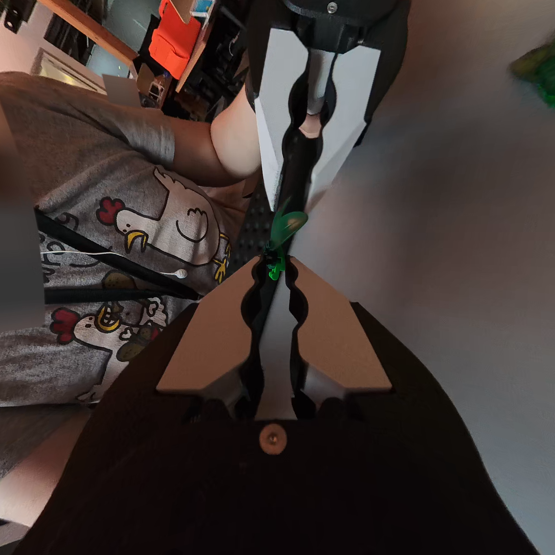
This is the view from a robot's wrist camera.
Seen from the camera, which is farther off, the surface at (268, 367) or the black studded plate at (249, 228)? The farther one is the black studded plate at (249, 228).
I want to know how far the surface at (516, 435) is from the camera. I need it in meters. About 0.104 metres.
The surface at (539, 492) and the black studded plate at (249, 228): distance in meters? 0.293 metres
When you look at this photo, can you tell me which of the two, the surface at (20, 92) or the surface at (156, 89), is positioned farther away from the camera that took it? The surface at (156, 89), I'd say.
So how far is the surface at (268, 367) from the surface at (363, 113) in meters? It's about 0.216 metres.
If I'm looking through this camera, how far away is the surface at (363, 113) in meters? Somewhere near 0.134 metres.
